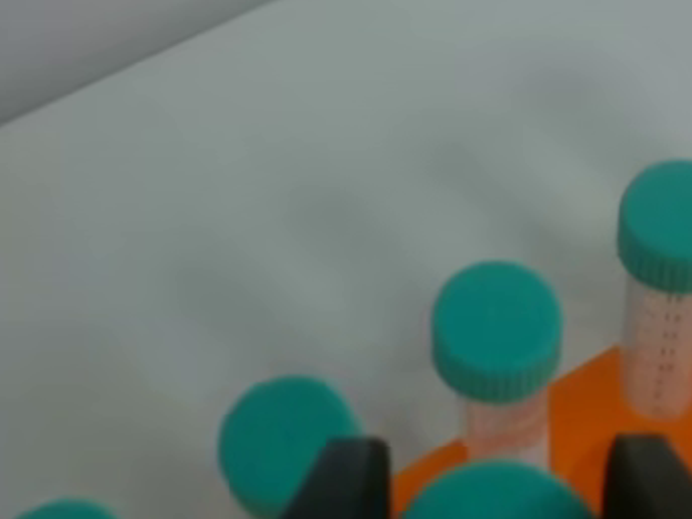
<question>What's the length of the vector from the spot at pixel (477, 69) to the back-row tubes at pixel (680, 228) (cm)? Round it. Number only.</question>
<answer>21</answer>
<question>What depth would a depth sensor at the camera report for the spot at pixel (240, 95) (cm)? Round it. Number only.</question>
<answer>40</answer>
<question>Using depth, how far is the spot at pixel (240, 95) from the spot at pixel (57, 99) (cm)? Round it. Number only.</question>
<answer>7</answer>
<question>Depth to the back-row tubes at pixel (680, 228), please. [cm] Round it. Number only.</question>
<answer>20</answer>
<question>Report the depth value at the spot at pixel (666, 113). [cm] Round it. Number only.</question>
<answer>38</answer>
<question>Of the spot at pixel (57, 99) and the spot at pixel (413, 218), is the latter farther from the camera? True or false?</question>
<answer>false</answer>
